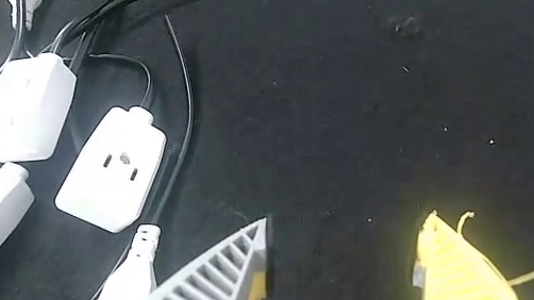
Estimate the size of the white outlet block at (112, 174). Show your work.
Actual size ≈ 5.7 cm
Endpoints: (89, 222), (145, 110)
Size in the image = sqrt((145 - 89)^2 + (222 - 110)^2) = 125 px
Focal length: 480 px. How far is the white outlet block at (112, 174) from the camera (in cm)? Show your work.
Depth = focal length * actual size / size in the image = 480 * 5.7 / 125 = 21.9 cm
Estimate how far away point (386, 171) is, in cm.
23.5
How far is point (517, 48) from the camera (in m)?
0.288
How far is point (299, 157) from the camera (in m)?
0.240
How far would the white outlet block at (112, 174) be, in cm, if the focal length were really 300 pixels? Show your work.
Depth = focal length * actual size / size in the image = 300 * 5.7 / 125 = 13.7 cm
